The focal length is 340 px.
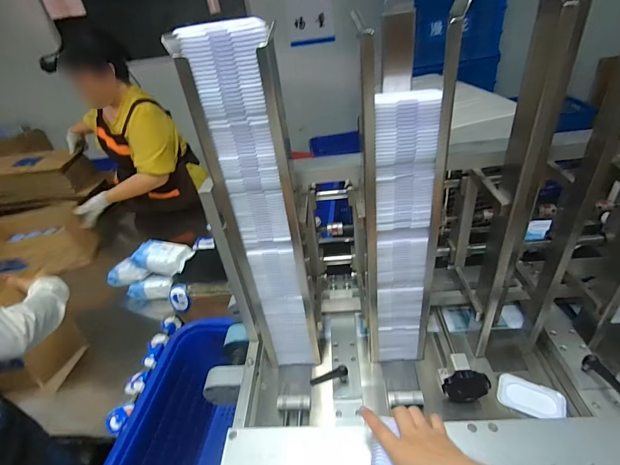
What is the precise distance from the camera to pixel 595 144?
0.438 m

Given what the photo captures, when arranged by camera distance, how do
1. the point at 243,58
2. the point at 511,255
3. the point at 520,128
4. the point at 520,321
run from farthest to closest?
1. the point at 520,321
2. the point at 511,255
3. the point at 520,128
4. the point at 243,58

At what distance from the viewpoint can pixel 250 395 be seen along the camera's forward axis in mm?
621

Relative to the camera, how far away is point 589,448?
1.549ft

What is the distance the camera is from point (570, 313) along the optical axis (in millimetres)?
703

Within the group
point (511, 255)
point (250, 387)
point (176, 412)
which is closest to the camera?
point (511, 255)

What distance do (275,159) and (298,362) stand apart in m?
0.435

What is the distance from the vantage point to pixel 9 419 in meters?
0.707

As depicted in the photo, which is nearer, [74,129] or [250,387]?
[250,387]

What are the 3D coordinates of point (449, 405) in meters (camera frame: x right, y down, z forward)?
(0.252, 0.313, 0.621)

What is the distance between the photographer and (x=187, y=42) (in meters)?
0.369

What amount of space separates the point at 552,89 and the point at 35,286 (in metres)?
1.063

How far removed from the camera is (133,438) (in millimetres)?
832

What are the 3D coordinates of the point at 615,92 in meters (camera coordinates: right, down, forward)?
(0.352, -0.162, 0.397)

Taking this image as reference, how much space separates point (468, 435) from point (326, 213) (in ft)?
1.379

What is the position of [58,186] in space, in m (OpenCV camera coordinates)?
(-1.245, -0.230, 1.702)

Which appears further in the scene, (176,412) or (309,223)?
(176,412)

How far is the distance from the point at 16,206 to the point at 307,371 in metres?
1.772

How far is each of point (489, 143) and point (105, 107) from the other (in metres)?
1.457

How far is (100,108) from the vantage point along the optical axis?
4.381ft

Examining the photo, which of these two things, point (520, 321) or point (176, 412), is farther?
point (176, 412)

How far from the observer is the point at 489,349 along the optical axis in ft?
2.368

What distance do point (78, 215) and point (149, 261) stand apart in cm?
46.6
